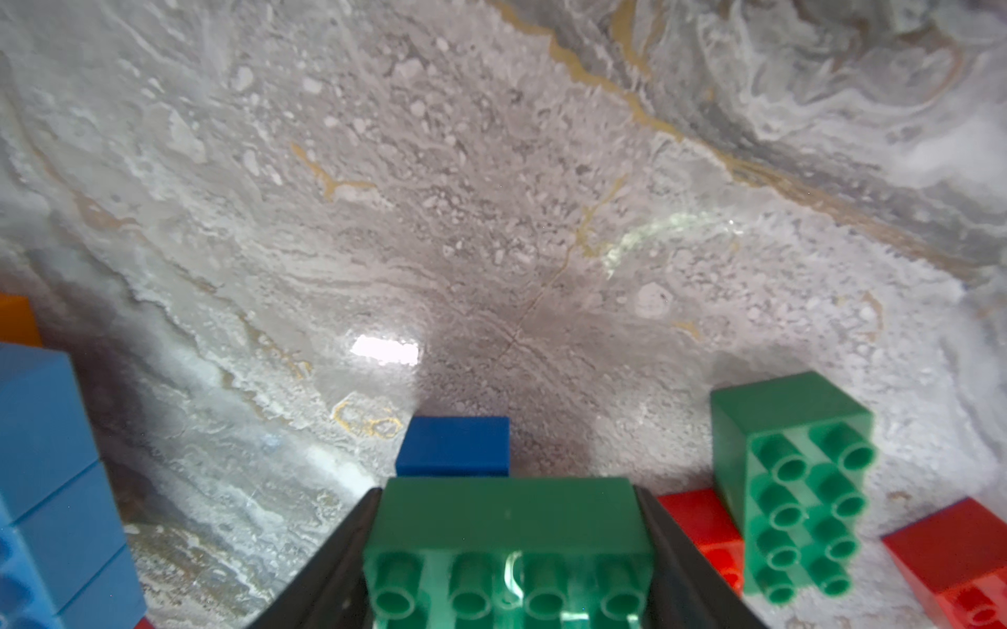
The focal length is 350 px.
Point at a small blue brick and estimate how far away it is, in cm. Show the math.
Location: (452, 446)
Opposite edges: (401, 446), (509, 447)
Size in pixels = √((509 - 401)² + (447 - 446)²) = 108 px
Actual size ≈ 3.1 cm
Depth = focal length · actual size / size in pixels = 350 · 3.1 / 108 = 10.0 cm
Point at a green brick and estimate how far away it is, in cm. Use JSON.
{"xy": [507, 538], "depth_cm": 7.8}
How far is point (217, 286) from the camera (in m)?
0.099
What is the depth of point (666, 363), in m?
0.107
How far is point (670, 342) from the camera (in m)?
0.104
